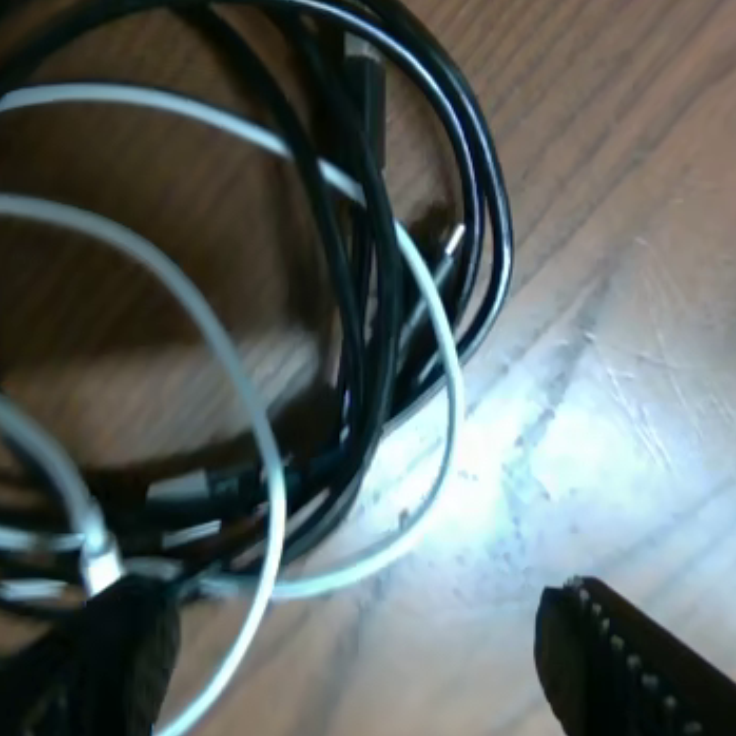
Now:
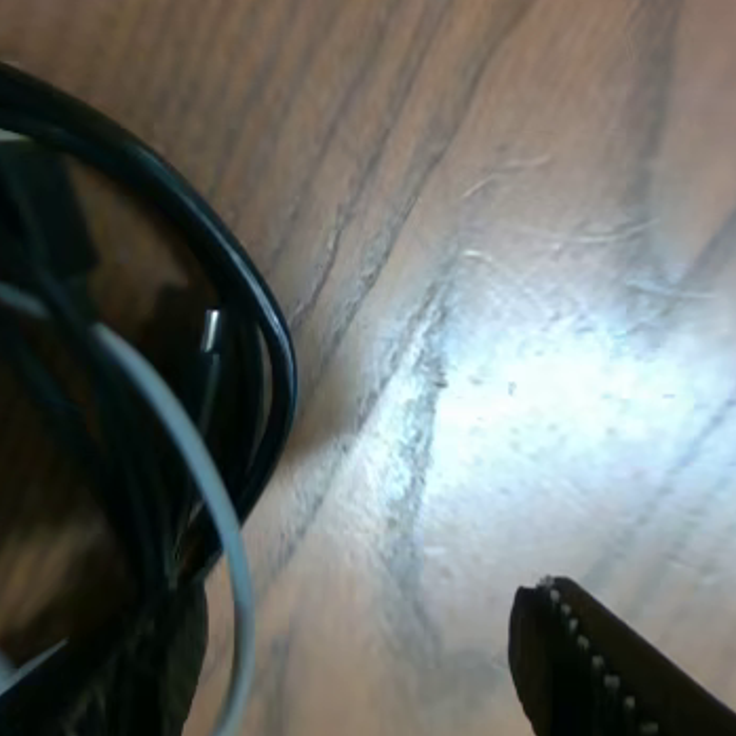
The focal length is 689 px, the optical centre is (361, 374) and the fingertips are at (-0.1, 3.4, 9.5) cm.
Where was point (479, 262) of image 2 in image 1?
[645, 250]
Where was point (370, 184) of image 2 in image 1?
[584, 168]
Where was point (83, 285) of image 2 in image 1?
[383, 180]
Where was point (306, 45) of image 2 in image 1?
[571, 50]
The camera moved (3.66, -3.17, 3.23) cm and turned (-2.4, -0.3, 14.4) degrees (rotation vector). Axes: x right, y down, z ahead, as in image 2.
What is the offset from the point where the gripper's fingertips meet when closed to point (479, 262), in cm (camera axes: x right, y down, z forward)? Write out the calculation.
Same point in image 1: (645, 250)
Lens distortion: small
Without the rotation = (645, 250) rotated by (2.4, 0.3, -14.4) degrees = (608, 152)
Parallax in x = 608 − 479 = 129 px
Pixels from centre = 608 − 361 = 247 px
Depth = (focal length × move right − pixels from centre × move ahead) / parallax = (689 × 3.66 − 247 × 3.23) / 129 = (2521.74 − 797.81) / 129 = 1723.93 / 129 = 13.4 cm
Right of the camera = (x − centre x) × depth / focal length = (479 − 361) × 13.4 / 689 = 2.3 cm
Down from the camera = (y − centre y) × depth / focal length = (262 − 374) × 13.4 / 689 = -2.2 cm
Offset = (right, down, depth) − fingertips = (2.3, -2.2, 13.4) − (-0.1, 3.4, 9.5) = (2.4, -5.6, 3.9) cm
Would closing now pinch that exact spot? no
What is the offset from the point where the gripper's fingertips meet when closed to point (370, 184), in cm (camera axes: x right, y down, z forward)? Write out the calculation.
Same point in image 1: (584, 168)
Lens distortion: small
Without the rotation = (584, 168) rotated by (2.4, 0.3, -14.4) degrees = (528, 85)
Parallax in x = 528 − 370 = 158 px
Pixels from centre = 528 − 361 = 167 px
Depth = (focal length × move right − pixels from centre × move ahead) / parallax = (689 × 3.66 − 167 × 3.23) / 158 = (2521.74 − 539.41) / 158 = 1982.33 / 158 = 12.5 cm
Right of the camera = (x − centre x) × depth / focal length = (370 − 361) × 12.5 / 689 = 0.2 cm
Down from the camera = (y − centre y) × depth / focal length = (184 − 374) × 12.5 / 689 = -3.4 cm
Offset = (right, down, depth) − fingertips = (0.2, -3.4, 12.5) − (-0.1, 3.4, 9.5) = (0.3, -6.8, 3.0) cm
Would closing now pinch that exact spot? no
